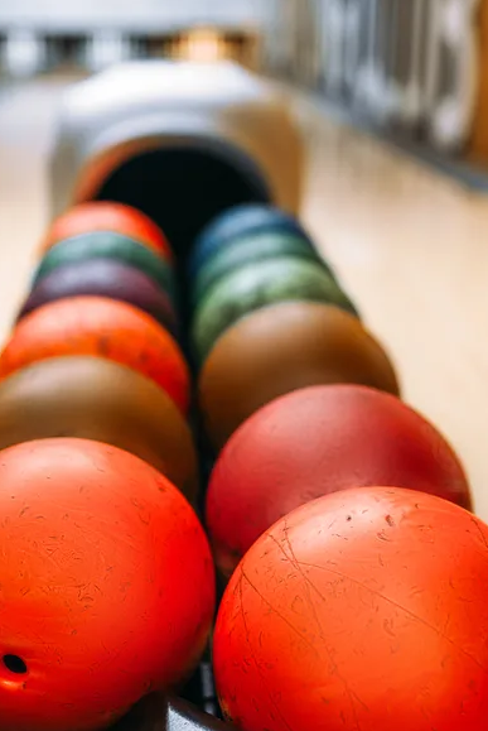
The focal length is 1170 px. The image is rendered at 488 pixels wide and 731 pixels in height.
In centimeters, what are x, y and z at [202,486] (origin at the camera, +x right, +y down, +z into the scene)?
(-5, 15, 140)

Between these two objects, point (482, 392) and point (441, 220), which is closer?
point (482, 392)

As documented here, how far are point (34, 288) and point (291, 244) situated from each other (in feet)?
1.35

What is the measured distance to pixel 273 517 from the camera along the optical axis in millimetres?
1017

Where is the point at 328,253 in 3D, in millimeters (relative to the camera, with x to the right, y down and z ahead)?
(232, -308, 3220)

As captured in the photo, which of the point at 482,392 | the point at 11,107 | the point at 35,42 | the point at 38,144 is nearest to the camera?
the point at 482,392

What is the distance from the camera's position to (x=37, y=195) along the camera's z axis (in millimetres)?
4284

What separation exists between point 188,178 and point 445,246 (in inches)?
38.6

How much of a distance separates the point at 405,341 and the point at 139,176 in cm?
72

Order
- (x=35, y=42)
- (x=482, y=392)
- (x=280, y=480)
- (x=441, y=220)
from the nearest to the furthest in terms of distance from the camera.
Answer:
(x=280, y=480) → (x=482, y=392) → (x=441, y=220) → (x=35, y=42)

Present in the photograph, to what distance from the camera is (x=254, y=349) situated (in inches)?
54.1

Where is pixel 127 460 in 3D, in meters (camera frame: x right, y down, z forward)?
(-0.09, 0.08, 0.93)

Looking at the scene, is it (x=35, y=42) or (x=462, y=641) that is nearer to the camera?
(x=462, y=641)

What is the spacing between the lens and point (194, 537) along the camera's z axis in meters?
0.90

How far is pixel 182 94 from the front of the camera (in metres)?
2.33

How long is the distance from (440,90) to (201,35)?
10.3 m

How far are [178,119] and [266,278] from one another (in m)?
0.71

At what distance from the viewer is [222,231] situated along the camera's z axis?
1991 millimetres

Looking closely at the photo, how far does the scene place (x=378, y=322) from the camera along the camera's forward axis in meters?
2.49

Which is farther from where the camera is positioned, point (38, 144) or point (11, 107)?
point (11, 107)

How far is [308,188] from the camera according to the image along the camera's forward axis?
4.43 metres

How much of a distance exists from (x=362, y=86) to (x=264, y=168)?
522 cm

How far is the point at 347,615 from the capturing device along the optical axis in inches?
29.3
